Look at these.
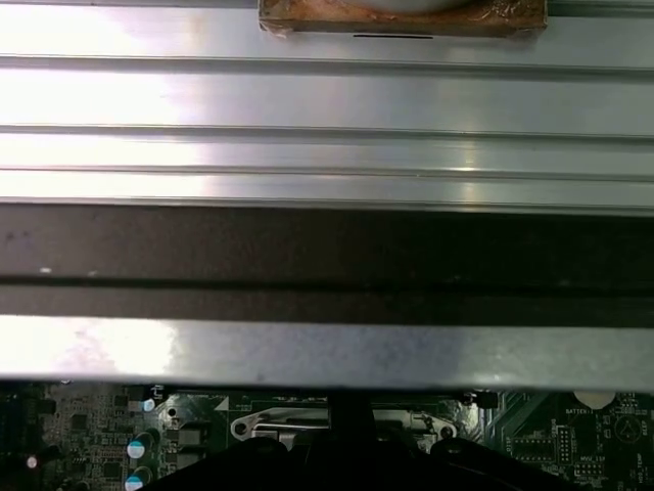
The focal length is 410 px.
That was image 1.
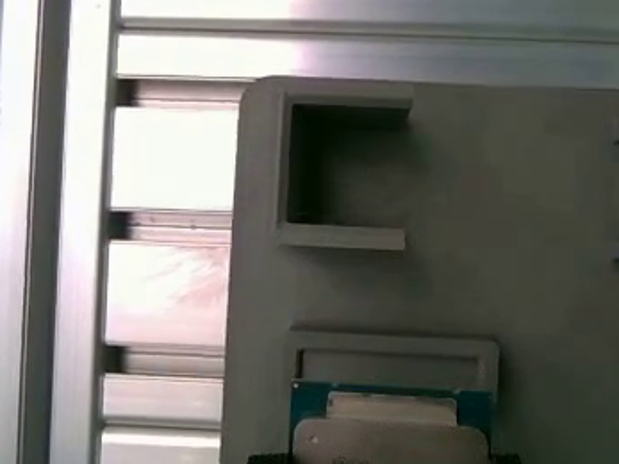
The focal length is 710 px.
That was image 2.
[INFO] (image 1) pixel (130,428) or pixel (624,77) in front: Pixel (130,428)
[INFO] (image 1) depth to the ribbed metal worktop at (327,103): 22.6 cm
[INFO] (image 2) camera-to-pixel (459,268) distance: 20.0 cm
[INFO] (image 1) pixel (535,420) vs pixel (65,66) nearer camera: Pixel (535,420)
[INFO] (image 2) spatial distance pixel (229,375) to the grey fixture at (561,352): 9.4 cm
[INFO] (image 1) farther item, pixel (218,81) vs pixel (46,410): Pixel (218,81)
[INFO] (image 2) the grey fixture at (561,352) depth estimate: 19.8 cm
